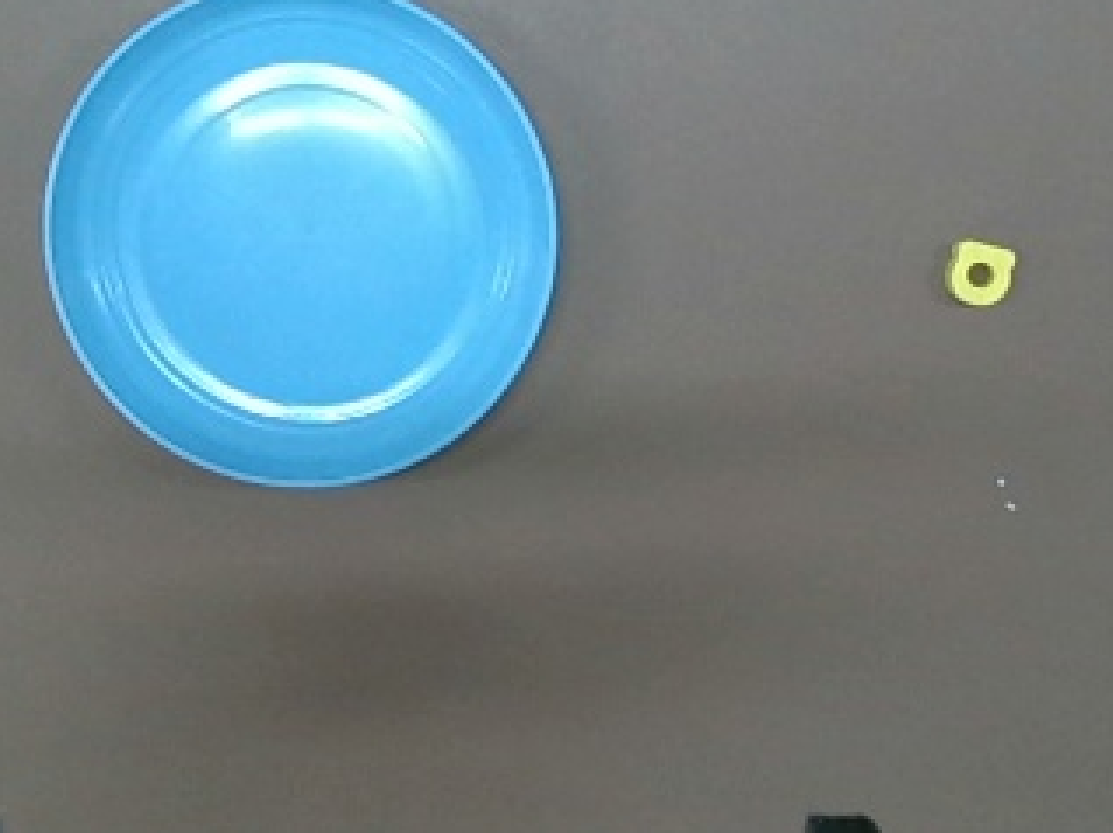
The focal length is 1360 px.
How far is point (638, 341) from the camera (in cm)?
55.5
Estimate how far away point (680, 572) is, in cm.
56.9
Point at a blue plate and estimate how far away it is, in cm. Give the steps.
Location: (302, 232)
Edges: (43, 232), (558, 232)
Apparent size = 558 − 43 = 515 px
Real size ≈ 19.9 cm
Depth = focal length × real size / apparent size = 1360 × 19.9 / 515 = 52.6 cm
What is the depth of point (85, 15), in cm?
53.3
